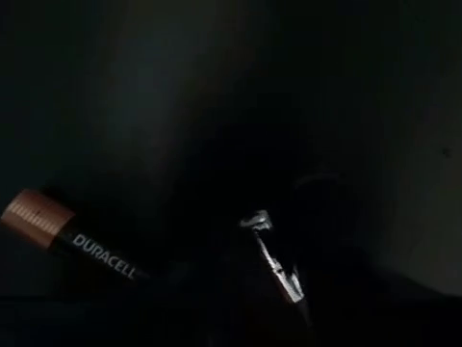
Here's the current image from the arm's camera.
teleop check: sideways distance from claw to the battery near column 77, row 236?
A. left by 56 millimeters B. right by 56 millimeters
A
